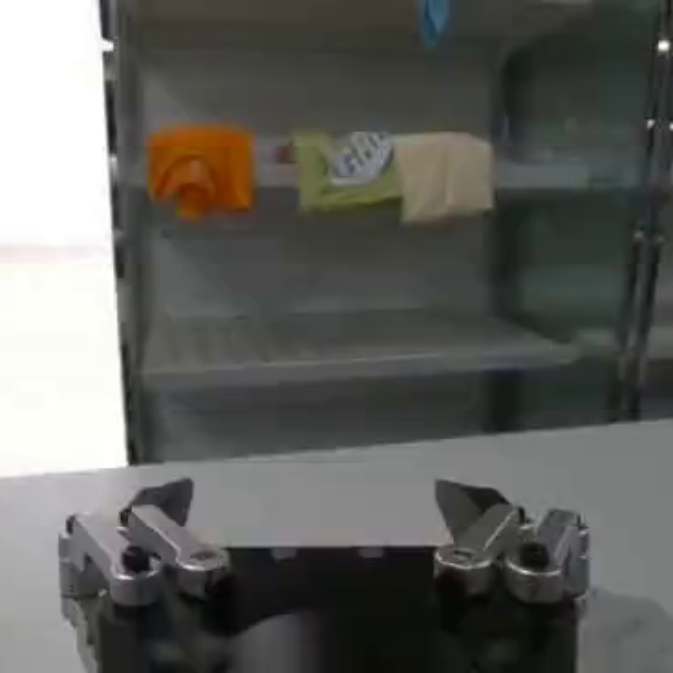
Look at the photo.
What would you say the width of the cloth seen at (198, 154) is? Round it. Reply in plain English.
From the image, the width of the cloth seen at (198, 154) is estimated at 7 inches.
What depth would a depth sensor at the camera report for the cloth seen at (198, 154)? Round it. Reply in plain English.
The estimated depth of the cloth seen at (198, 154) from the camera is 41 inches.
